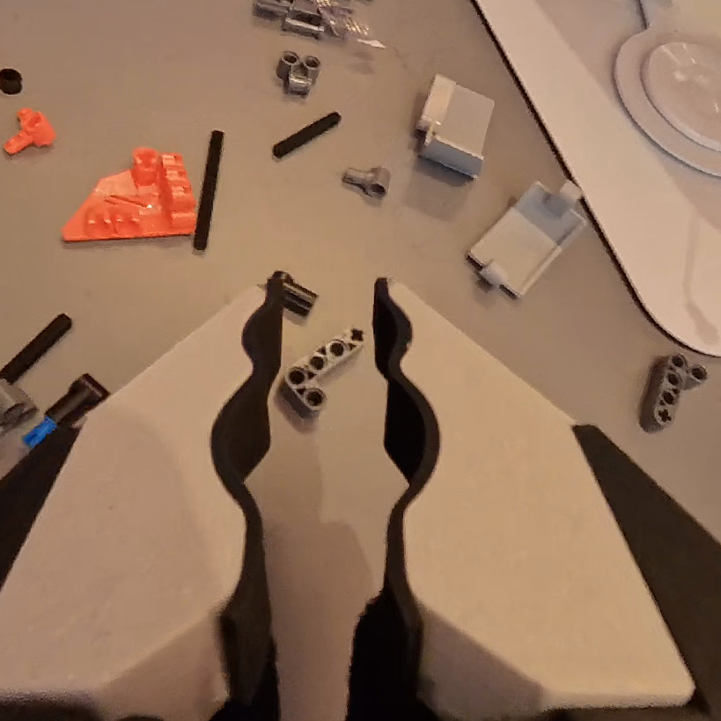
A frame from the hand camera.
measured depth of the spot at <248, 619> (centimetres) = 7.2
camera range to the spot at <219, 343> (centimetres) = 10.9
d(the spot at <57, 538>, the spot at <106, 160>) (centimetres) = 17.6
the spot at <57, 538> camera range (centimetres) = 7.6
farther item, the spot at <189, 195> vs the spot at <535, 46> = spot at <535, 46>
